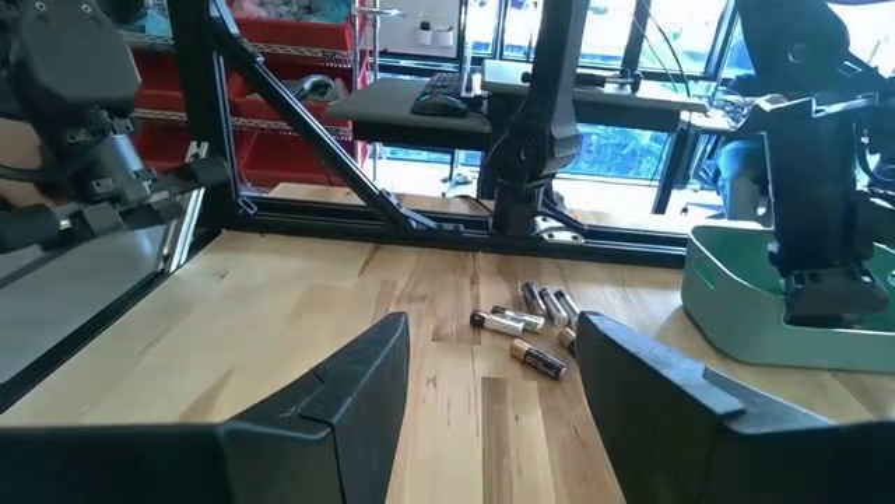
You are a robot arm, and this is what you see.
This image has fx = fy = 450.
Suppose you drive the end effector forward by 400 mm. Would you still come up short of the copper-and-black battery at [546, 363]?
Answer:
No
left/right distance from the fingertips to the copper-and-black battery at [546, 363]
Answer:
Right: 62 mm
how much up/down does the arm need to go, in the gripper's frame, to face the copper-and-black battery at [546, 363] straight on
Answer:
Down: 157 mm
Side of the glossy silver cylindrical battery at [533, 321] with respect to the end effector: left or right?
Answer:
Right
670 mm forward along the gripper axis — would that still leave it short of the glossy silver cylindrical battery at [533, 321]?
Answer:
No
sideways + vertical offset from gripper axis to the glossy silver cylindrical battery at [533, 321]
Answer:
Right: 60 mm / down: 149 mm
